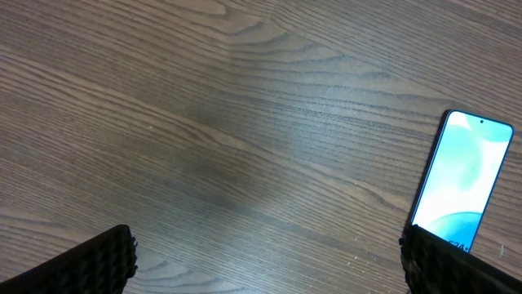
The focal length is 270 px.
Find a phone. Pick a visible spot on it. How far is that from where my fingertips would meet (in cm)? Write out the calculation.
Where the fingertips would meet: pixel (258, 241), depth ≈ 9.5 cm
Phone: pixel (474, 138), depth ≈ 28.3 cm
Forward = object depth − fingertip depth = 28.3 − 9.5 = 18.8 cm
Right of the fingertips ≈ 23.0 cm
Down from the fingertips ≈ -4.3 cm
Distance = √(forward² + right² + down²) = √(18.8² + 23.0² + (-4.3)²) = 30.0 cm
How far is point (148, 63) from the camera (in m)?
0.278
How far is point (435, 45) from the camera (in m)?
0.281
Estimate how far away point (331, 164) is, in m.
0.293
